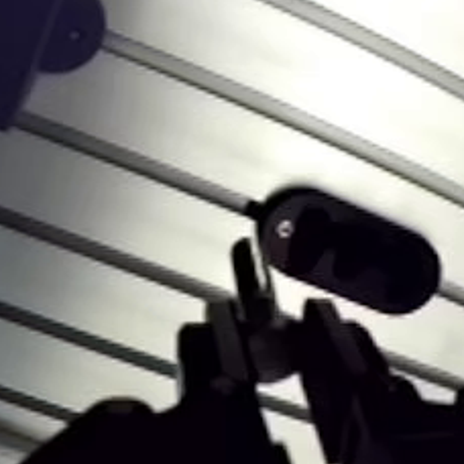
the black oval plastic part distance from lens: 36.9 centimeters
